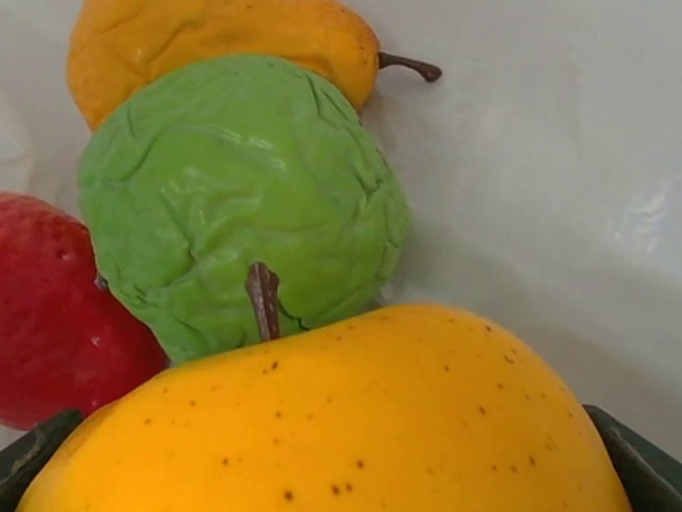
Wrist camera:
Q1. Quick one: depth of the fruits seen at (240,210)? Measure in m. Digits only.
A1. 0.108

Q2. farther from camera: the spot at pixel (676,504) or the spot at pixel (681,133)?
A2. spot at pixel (681,133)

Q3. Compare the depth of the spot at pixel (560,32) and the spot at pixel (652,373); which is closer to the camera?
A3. spot at pixel (652,373)

